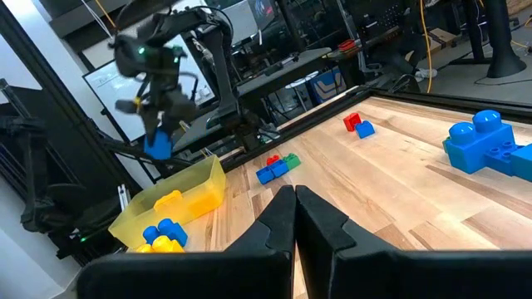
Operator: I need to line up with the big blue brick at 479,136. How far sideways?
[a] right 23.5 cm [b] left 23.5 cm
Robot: a
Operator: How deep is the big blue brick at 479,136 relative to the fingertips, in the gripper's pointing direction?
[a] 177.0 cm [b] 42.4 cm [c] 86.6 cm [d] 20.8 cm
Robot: d
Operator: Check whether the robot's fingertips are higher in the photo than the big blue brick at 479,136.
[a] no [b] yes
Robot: a
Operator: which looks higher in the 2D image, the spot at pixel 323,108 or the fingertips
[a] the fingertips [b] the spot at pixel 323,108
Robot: b
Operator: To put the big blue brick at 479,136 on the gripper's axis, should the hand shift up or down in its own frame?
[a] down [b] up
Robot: a
